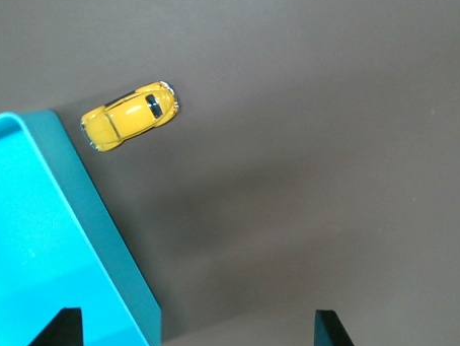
Q: Before grasping the yellow beetle car, should you move the gripper right? Return JSON.
A: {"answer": false}
Q: What forward distance along the gripper's pointing direction separates the fingertips from the yellow beetle car? I need it in centimeters. Return JSON.
A: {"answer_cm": 25.8}
Q: What is the vertical displacement of the yellow beetle car from the gripper axis in the gripper frame? I need it in centimeters. Return JSON. Positive means down.
A: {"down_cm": -10.0}
